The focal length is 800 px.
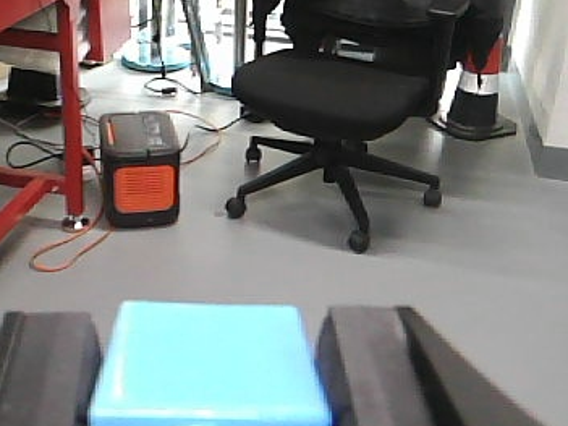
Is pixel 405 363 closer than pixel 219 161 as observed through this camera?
Yes

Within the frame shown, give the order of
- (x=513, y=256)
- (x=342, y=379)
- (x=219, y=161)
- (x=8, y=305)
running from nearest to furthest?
(x=342, y=379)
(x=8, y=305)
(x=513, y=256)
(x=219, y=161)

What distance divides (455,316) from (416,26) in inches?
31.80

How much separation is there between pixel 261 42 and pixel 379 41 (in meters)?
0.35

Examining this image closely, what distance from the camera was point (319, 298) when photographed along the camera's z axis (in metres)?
2.03

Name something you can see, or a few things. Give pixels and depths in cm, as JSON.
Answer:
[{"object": "block", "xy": [206, 397], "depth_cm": 9.2}]

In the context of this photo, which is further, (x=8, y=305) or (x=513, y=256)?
(x=513, y=256)

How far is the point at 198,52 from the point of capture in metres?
3.04

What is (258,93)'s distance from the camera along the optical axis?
2161 millimetres

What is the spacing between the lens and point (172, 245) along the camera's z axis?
7.211ft

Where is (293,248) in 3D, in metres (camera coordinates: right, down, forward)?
(0.024, 0.097, 2.225)

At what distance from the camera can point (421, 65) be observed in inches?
94.09

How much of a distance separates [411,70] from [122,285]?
1.06 meters

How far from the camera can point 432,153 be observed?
2.82m

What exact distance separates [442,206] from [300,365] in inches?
95.90

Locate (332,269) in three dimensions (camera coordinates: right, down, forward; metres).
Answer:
(0.125, 0.148, 2.153)

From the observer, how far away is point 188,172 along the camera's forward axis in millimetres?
2580

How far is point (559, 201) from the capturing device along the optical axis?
8.426ft
